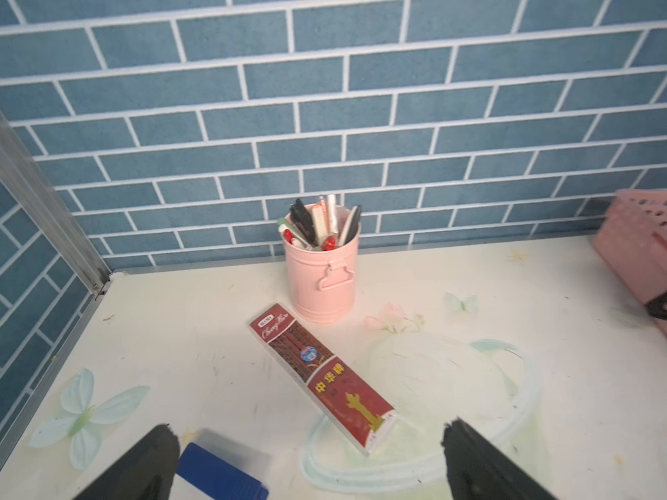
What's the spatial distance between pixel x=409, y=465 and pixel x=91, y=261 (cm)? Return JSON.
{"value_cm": 53.4}
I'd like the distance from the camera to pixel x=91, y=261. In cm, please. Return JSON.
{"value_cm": 43.2}
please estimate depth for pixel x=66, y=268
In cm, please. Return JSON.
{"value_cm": 41.2}
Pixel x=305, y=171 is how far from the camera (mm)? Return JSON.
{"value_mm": 410}
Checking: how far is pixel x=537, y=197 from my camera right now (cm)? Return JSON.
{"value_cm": 47.3}
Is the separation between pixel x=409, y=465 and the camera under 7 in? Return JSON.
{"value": false}
